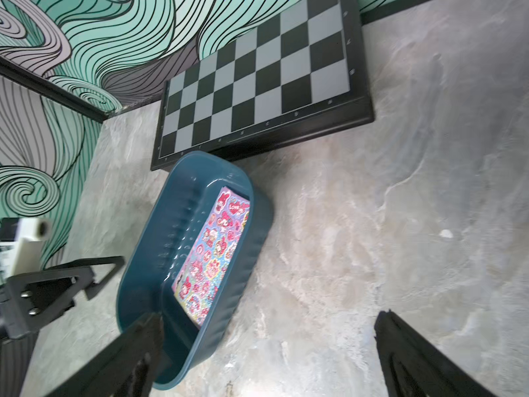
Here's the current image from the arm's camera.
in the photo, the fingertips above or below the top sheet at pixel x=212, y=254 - below
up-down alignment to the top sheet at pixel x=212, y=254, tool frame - down by 12.5 centimetres
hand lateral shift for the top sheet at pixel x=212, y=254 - left by 7.7 centimetres
